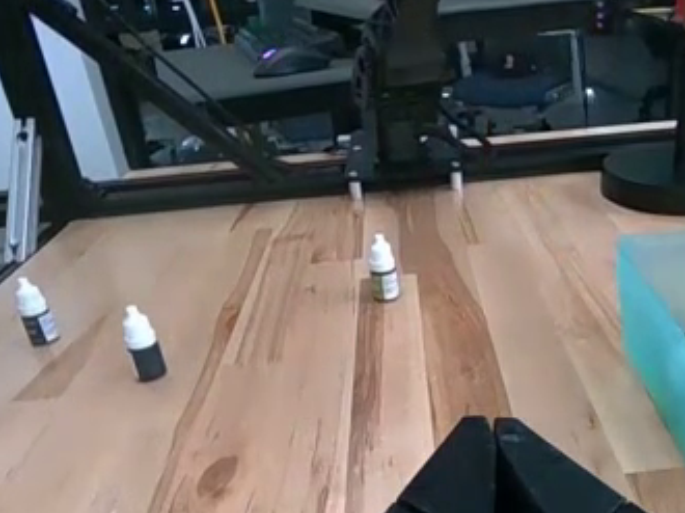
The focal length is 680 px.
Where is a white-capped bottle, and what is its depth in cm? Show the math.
Pixel: (32, 304)
Edges: (20, 280), (47, 343)
Apparent size = √((47 − 20)² + (343 − 280)²) = 69 px
Real size ≈ 4.7 cm
Depth = focal length × real size ÷ apparent size = 680 × 4.7 ÷ 69 = 46.3 cm
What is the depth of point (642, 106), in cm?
385.6
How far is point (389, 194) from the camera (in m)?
0.72
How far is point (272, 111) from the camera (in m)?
1.06
